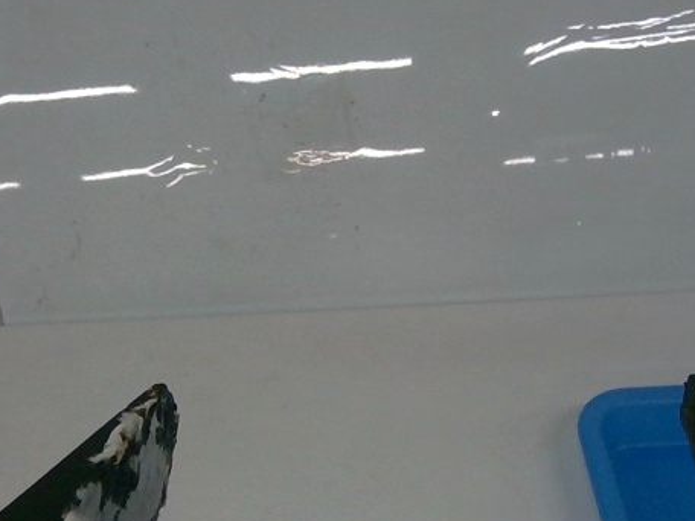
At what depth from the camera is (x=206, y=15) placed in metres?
0.53

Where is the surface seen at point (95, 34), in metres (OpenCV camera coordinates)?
(-0.218, -0.197, 0.543)

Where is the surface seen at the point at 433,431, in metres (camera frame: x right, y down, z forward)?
(0.060, 0.119, 0.422)

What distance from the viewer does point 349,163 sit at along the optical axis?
21.22 inches

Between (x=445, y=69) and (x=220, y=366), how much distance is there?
0.31 metres

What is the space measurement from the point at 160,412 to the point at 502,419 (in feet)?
1.19

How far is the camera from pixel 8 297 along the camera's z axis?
612mm

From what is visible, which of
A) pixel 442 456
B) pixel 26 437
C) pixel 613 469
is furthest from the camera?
pixel 26 437

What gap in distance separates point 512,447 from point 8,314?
1.627ft

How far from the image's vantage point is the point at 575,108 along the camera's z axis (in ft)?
1.65

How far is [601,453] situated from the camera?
34.5 centimetres

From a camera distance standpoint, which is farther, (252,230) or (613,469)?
(252,230)

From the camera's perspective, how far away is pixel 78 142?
0.57m

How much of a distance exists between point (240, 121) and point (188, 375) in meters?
0.22

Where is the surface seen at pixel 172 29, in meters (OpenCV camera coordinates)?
(-0.149, -0.198, 0.533)

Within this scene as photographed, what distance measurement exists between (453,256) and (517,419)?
172mm

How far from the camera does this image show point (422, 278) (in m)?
0.55

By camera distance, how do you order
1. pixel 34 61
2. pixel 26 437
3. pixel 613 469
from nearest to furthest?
pixel 613 469, pixel 26 437, pixel 34 61

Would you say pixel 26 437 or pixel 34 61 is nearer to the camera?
pixel 26 437

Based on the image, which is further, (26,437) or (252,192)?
(252,192)

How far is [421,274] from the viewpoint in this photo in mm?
553

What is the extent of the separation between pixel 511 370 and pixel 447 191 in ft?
0.55

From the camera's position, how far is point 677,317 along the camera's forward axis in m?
0.48
